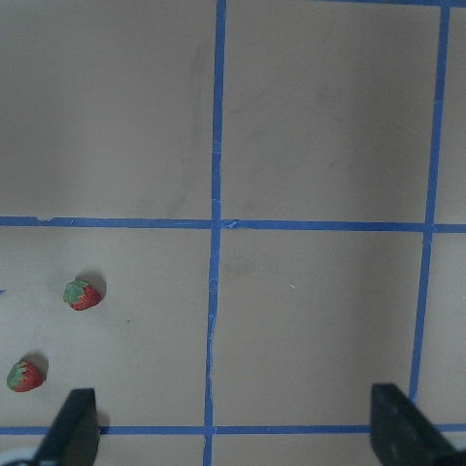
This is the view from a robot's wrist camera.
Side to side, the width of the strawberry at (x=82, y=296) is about 3 cm.
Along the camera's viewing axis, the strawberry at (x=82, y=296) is 46 cm out.
